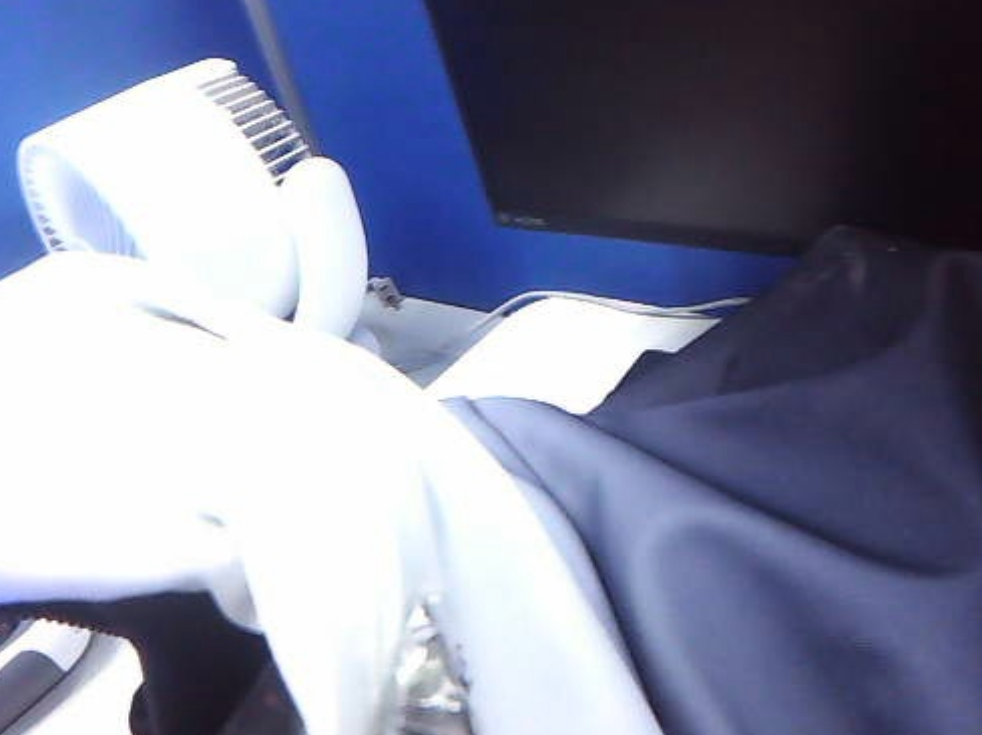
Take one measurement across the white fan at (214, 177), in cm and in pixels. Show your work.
Real size ≈ 23.8 cm
Opposite edges: (47, 128), (359, 220)
Size in pixels = √((359 − 47)² + (220 − 128)²) = 325 px
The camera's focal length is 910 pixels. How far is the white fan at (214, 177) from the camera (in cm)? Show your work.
Distance from the camera = focal length × real size ÷ size in pixels = 910 × 23.8 ÷ 325 = 66.6 cm
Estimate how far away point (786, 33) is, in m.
0.370
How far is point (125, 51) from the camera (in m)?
0.872
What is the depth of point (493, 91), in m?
0.492
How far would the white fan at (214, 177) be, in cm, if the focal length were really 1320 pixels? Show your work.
Distance from the camera = focal length × real size ÷ size in pixels = 1320 × 23.8 ÷ 325 = 96.7 cm
